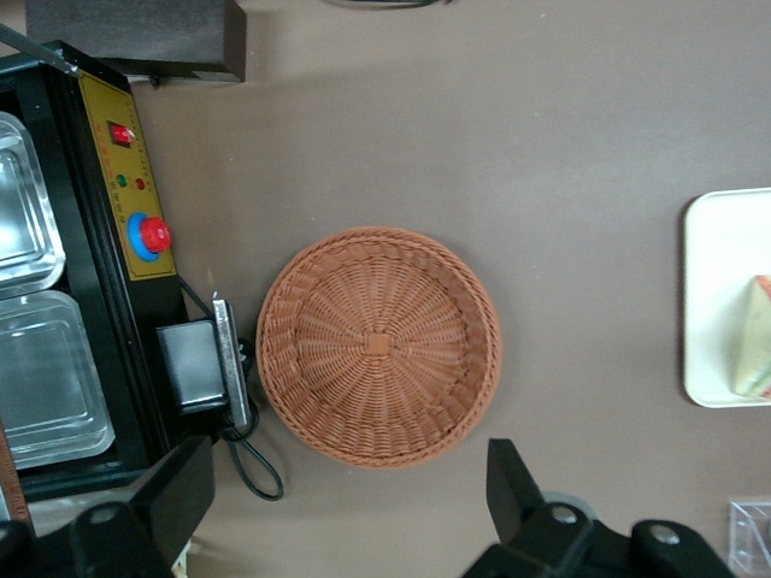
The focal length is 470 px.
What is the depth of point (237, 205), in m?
0.603
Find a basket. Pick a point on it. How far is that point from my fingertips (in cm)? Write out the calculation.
Where the fingertips would meet: pixel (354, 444), depth ≈ 16.3 cm
Basket: pixel (378, 328), depth ≈ 59.0 cm
Ahead = object depth − fingertip depth = 59.0 − 16.3 = 42.7 cm
Right of the fingertips ≈ 0.0 cm
Down from the fingertips ≈ -1.1 cm
Distance = √(ahead² + right² + down²) = √(42.7² + 0.0² + (-1.1)²) = 42.7 cm
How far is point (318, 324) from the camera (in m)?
0.599
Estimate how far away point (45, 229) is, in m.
0.489
